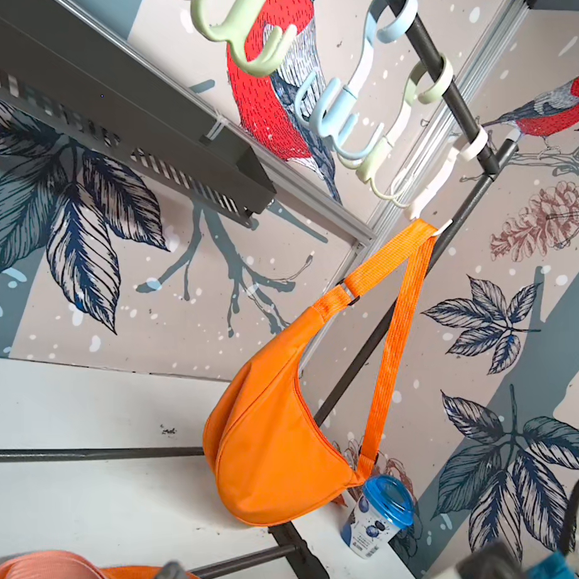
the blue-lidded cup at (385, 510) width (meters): 0.078
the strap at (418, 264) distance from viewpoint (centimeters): 54.9
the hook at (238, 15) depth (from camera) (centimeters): 27.5
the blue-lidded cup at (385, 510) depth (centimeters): 67.1
